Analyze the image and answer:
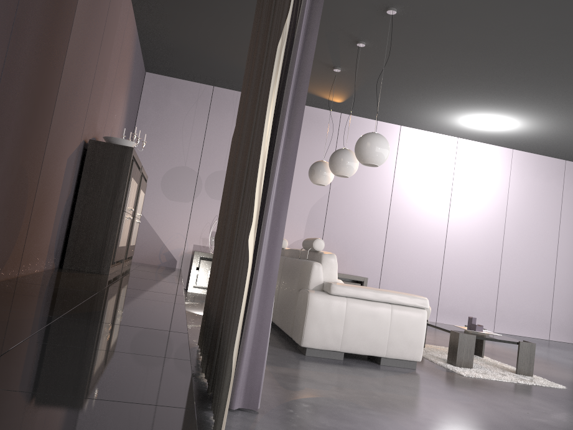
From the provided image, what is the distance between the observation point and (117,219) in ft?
15.0

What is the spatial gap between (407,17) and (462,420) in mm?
3574

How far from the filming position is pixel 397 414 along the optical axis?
273 cm

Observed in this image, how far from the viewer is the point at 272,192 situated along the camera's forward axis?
7.83 ft

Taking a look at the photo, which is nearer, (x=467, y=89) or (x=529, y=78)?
(x=529, y=78)

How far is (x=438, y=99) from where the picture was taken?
7.15 meters

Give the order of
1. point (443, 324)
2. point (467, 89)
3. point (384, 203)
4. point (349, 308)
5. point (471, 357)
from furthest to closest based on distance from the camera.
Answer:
point (384, 203) → point (467, 89) → point (443, 324) → point (471, 357) → point (349, 308)

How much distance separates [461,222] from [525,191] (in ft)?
4.19

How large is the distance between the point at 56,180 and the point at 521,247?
24.6 feet

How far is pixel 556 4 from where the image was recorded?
433cm

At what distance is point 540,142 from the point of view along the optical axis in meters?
8.38

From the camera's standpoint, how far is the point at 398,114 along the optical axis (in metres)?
8.12

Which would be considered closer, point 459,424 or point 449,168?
point 459,424

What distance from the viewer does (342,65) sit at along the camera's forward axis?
644 cm

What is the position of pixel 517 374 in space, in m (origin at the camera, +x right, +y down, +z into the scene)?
(1.90, 1.31, 4.57)

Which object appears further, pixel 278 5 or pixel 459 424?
pixel 459 424

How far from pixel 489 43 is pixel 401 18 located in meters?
0.94

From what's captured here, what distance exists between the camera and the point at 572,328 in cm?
910

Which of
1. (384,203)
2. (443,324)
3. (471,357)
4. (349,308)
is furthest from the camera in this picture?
(384,203)

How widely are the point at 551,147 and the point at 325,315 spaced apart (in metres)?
6.27

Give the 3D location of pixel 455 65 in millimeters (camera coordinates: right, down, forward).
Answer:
(1843, -1632, 5902)

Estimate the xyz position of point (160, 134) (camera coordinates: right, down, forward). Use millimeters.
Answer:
(-1832, -1166, 7967)

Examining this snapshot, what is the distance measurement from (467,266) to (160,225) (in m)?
4.82
